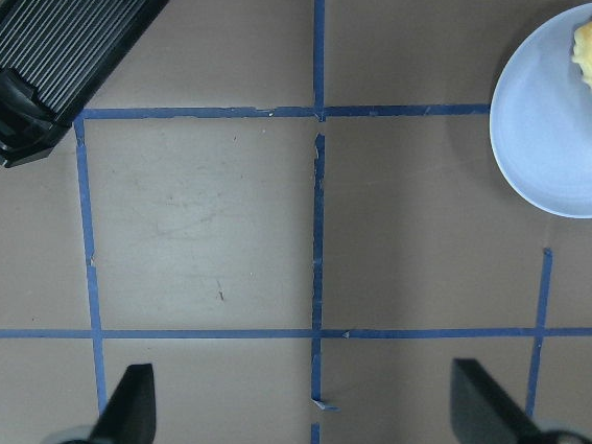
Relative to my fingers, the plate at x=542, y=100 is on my right.
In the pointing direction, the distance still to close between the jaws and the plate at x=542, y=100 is 0.326 m.
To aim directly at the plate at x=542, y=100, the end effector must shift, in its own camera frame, up.
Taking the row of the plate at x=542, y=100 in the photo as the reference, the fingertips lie below it.
